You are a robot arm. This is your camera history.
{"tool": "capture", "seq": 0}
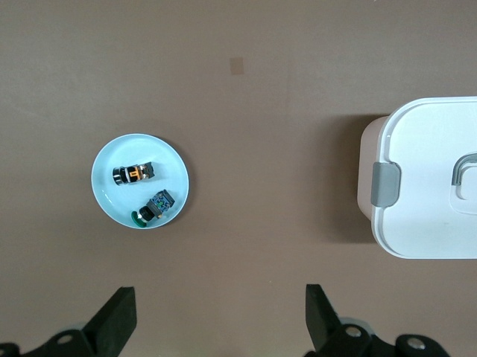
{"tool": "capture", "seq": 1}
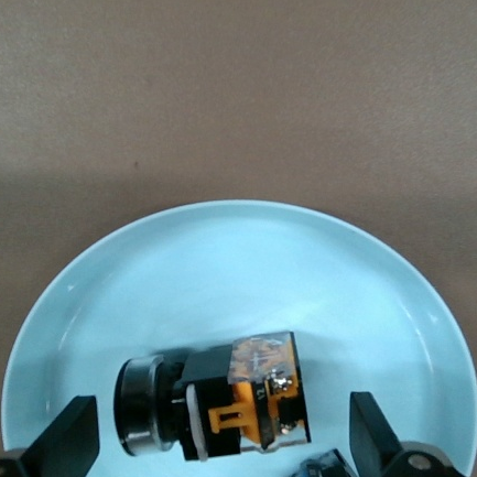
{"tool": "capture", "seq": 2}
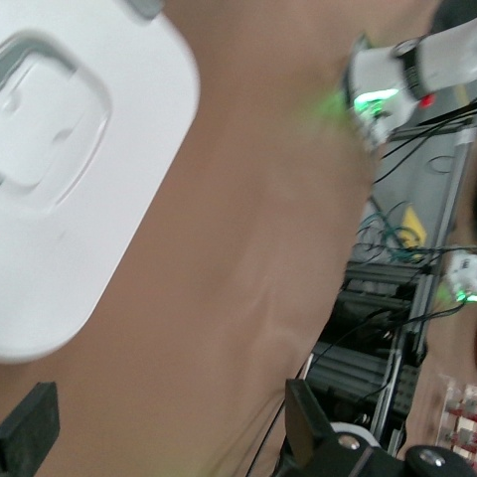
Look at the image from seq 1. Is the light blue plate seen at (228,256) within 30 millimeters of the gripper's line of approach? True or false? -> False
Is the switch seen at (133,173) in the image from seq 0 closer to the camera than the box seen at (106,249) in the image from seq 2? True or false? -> False
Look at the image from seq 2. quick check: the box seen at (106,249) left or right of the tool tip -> left
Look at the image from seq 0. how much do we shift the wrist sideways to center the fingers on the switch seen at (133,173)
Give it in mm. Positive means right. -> -186
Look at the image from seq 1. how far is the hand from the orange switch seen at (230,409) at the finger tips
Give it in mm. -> 21
